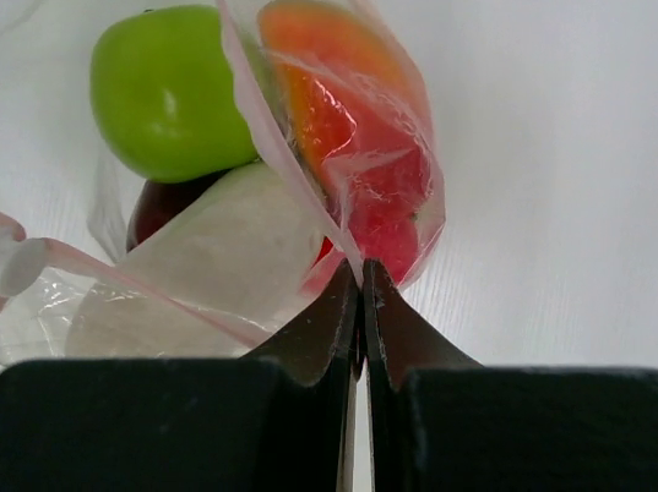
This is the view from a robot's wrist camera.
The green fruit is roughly 6.2 centimetres across.
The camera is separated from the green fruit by 19.5 centimetres.
